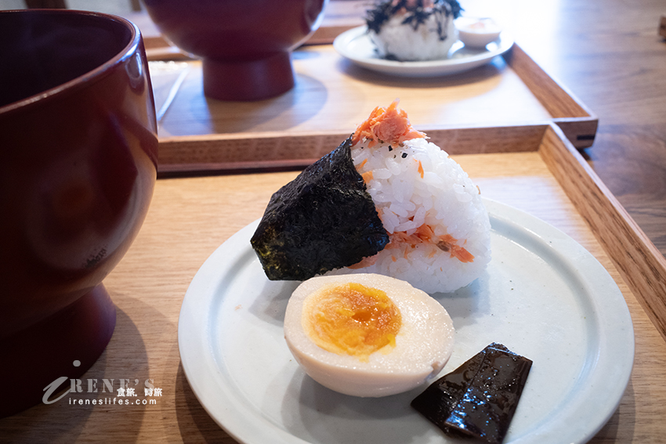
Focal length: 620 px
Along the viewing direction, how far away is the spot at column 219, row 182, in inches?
13.5
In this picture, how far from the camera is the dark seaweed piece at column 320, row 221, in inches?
9.8
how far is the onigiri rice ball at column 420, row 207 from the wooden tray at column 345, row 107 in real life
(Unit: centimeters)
18.4
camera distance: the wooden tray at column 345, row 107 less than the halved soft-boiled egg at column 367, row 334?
no
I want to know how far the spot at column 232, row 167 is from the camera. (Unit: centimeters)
35.0
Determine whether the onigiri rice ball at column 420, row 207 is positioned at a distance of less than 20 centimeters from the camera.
no
